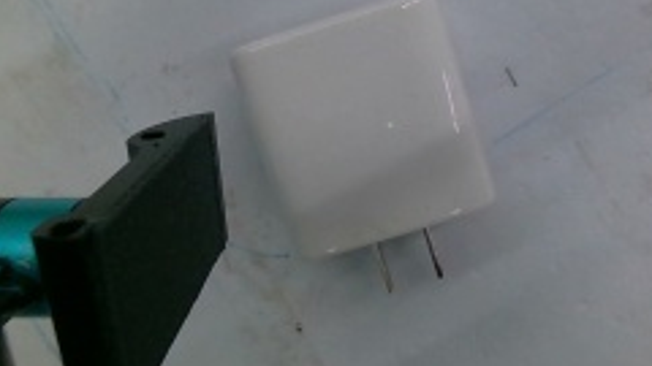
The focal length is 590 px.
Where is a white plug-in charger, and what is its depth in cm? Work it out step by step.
Pixel: (349, 79)
Edges: (331, 20), (398, 235)
Size in the image = sqrt((398 - 331)^2 + (235 - 20)^2) = 225 px
Actual size ≈ 4.9 cm
Distance from the camera = focal length * actual size / size in the image = 590 * 4.9 / 225 = 12.8 cm
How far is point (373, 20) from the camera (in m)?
0.125
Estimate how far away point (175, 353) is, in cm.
15.5
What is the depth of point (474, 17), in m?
0.146
